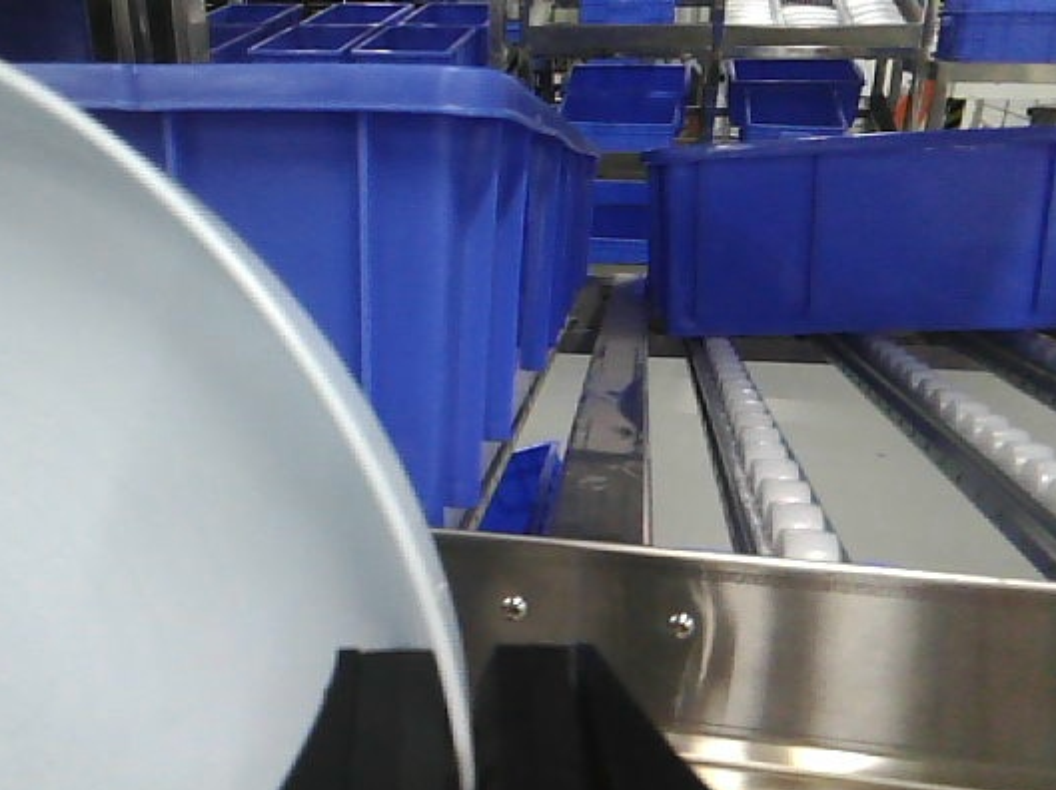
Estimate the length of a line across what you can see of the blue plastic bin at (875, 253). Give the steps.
Physical size ~ 17.0 cm
Edge pixels: (872, 137), (878, 330)
Size in the image = sqrt((878 - 872)**2 + (330 - 137)**2) = 193 px
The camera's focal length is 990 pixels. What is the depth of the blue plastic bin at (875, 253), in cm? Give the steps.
Depth = focal length * physical size / size in the image = 990 * 17.0 / 193 = 87.2 cm
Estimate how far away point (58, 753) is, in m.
0.16
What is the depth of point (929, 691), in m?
0.33
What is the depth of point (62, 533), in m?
0.15
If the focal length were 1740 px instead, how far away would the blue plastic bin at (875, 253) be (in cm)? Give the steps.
Depth = focal length * physical size / size in the image = 1740 * 17.0 / 193 = 153.3 cm
